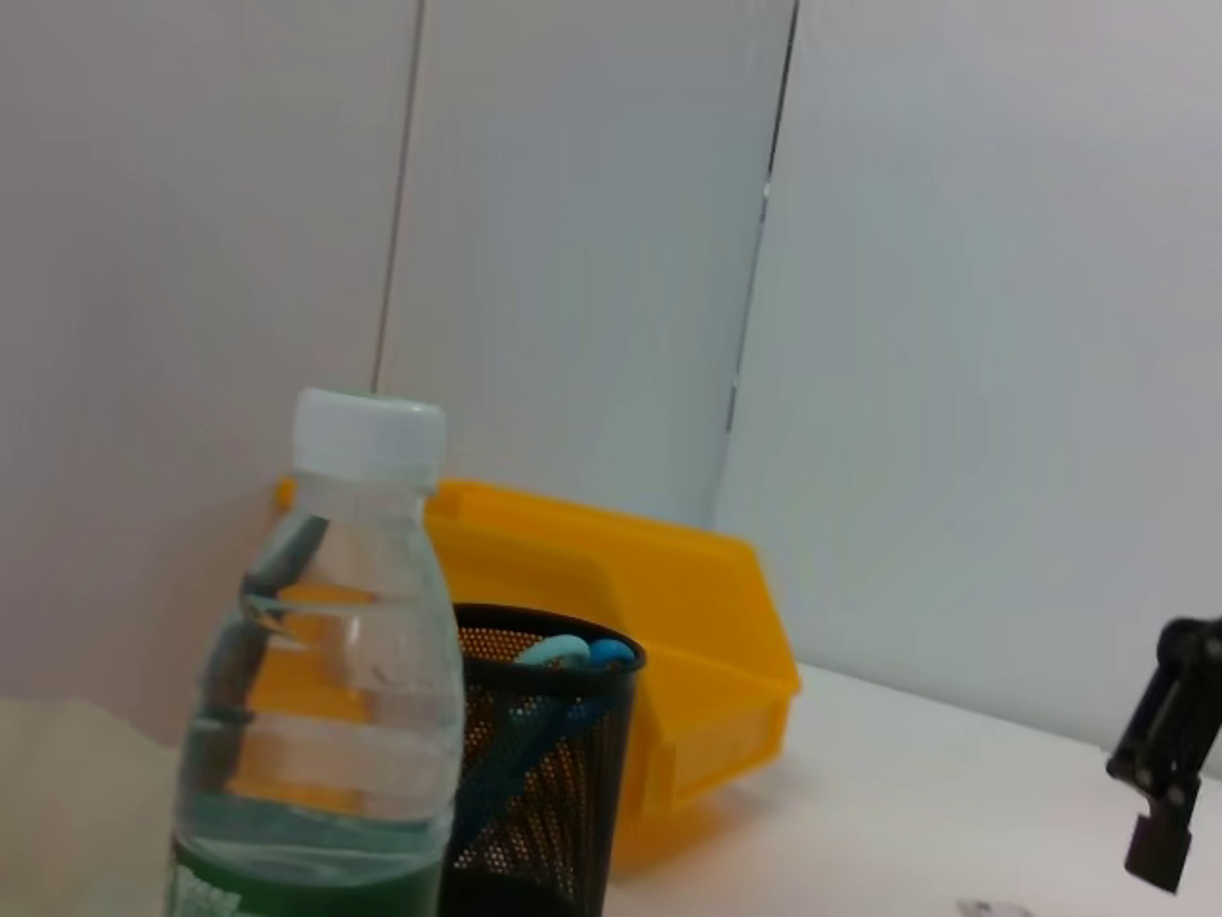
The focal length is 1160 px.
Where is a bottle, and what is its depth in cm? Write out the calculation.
Position in the image: (316, 705)
Endpoints: (215, 650), (463, 680)
Size in the image = √((463 − 215)² + (680 − 650)²) = 250 px
Real size ≈ 5.2 cm
Depth = focal length × real size ÷ size in the image = 1160 × 5.2 ÷ 250 = 24.1 cm
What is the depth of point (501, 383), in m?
0.669
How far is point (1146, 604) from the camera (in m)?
0.773
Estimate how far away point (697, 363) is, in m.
0.865
